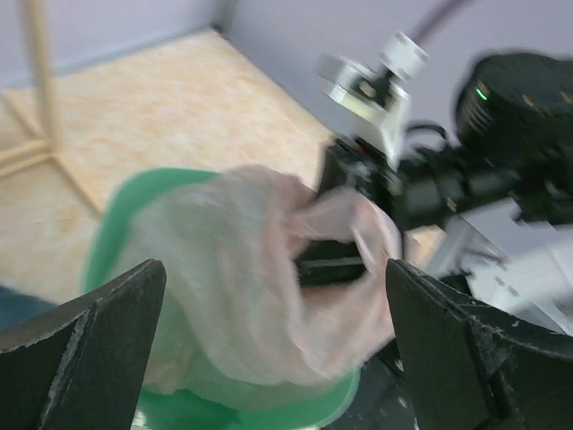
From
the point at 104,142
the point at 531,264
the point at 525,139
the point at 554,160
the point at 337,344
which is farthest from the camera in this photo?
the point at 104,142

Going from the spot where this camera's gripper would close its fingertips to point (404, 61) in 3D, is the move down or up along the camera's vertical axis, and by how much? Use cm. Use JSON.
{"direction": "up", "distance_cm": 10.4}

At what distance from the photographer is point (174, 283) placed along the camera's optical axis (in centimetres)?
26.5

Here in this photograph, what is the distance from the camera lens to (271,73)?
0.914 metres

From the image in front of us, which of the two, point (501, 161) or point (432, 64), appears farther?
point (432, 64)

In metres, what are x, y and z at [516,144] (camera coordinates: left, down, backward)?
(-0.144, -0.044, -0.246)

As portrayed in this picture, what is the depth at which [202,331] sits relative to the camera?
0.845 feet

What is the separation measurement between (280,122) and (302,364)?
0.672 m

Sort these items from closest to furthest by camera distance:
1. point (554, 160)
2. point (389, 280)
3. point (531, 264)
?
1. point (389, 280)
2. point (554, 160)
3. point (531, 264)

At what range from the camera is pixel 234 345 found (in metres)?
0.247

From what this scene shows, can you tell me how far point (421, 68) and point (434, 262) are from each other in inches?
14.77

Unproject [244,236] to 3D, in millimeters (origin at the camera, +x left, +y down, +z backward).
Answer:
(28, 15, -256)

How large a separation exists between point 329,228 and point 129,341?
17.4 centimetres

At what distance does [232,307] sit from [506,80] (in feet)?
0.714

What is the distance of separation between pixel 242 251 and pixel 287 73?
2.495 ft

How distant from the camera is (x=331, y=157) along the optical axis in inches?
10.68

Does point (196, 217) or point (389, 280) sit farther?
point (196, 217)

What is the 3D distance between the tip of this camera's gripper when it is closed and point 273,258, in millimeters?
96

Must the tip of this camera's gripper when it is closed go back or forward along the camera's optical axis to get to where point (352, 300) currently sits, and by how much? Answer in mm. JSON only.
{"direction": "forward", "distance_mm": 81}

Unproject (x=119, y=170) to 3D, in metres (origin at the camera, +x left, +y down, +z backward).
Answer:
(0.269, -0.071, -0.613)

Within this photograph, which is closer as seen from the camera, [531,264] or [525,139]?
[525,139]

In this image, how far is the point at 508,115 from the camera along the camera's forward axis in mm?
232

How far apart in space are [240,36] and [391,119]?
0.836 m

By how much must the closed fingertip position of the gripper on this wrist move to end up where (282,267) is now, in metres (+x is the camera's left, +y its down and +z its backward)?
(-0.002, 0.013, -0.093)

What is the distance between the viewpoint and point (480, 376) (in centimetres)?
8.0

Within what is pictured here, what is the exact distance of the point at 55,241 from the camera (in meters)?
0.518

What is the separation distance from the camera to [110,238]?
0.940 feet
